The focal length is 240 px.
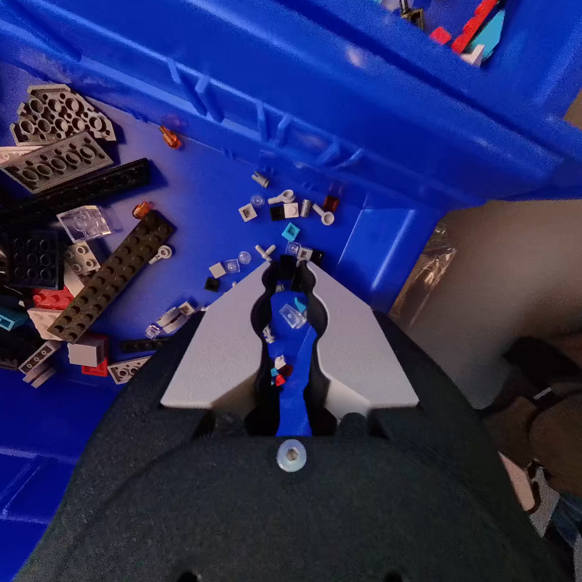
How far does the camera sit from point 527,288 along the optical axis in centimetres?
18.2

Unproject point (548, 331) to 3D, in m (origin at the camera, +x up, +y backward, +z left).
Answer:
(-0.032, -0.194, -0.205)

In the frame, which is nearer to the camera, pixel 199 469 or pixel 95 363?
pixel 199 469

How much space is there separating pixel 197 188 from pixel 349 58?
0.116 meters

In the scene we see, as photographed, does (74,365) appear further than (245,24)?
Yes

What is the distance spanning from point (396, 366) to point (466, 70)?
7.1cm

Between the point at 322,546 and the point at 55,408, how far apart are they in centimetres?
20.3

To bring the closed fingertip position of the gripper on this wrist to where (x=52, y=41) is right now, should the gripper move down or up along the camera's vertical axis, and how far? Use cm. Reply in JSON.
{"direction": "up", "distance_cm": 5.7}

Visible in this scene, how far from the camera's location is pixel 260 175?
0.136 metres

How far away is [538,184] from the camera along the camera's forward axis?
60mm

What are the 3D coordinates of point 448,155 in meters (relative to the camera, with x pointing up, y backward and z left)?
(0.034, -0.062, -0.040)

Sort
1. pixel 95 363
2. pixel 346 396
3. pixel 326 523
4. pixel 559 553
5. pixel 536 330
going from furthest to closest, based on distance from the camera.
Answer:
1. pixel 559 553
2. pixel 536 330
3. pixel 95 363
4. pixel 346 396
5. pixel 326 523

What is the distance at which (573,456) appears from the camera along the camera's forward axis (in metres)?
0.113

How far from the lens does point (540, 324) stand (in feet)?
0.631

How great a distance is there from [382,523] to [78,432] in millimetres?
194

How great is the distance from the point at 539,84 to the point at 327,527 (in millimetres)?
166

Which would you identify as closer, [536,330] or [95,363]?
[95,363]

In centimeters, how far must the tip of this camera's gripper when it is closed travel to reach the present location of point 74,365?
17.2

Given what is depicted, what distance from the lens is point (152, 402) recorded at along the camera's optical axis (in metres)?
0.064

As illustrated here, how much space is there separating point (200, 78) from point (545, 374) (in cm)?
22.8

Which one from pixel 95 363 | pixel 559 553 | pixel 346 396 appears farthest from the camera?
pixel 559 553

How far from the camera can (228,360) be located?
0.076m

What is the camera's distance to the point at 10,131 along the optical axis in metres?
0.120

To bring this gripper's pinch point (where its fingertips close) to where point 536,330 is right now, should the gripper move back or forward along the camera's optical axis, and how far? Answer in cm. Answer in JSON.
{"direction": "forward", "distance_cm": 4.1}

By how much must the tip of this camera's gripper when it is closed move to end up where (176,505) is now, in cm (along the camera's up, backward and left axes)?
(-5.5, 10.9, 2.1)

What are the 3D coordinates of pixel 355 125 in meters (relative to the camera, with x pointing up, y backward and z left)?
(0.042, -0.062, -0.016)

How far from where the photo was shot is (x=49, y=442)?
145 millimetres
